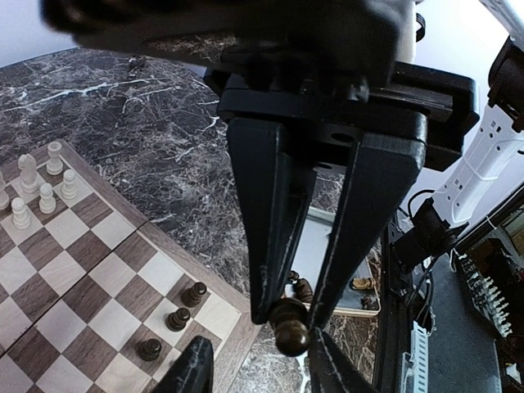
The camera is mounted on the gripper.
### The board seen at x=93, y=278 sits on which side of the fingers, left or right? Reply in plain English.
Left, I think.

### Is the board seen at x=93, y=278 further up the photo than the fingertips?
Yes.

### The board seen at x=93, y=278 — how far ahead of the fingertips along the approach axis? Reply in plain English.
8.4 centimeters more.

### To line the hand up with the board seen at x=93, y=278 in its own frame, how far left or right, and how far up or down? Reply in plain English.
Go 12.9 centimeters to the left and 4.8 centimeters down.

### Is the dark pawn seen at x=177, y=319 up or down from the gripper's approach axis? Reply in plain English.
The gripper should go down.

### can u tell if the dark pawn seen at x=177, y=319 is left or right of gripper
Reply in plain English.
It's left for the dark pawn seen at x=177, y=319.

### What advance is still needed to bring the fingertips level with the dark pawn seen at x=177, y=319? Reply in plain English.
Roughly 7.0 centimeters.

